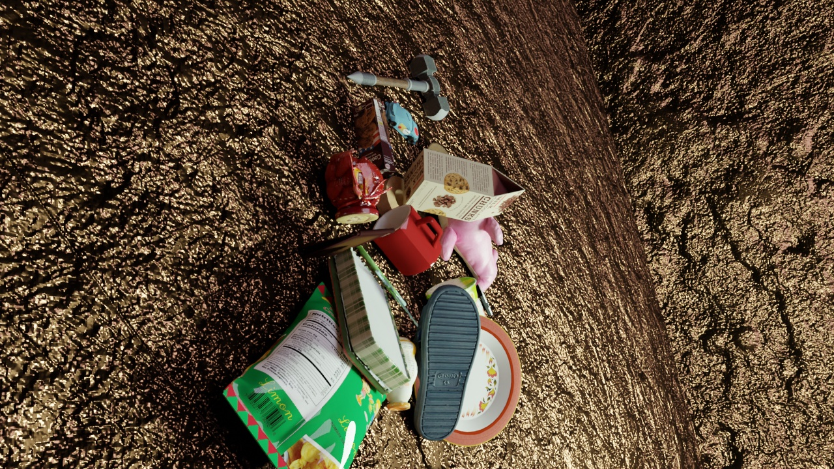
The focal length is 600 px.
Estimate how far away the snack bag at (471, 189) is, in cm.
111.5
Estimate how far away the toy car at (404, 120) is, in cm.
123.7
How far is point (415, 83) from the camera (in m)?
1.228
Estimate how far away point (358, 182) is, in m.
0.914
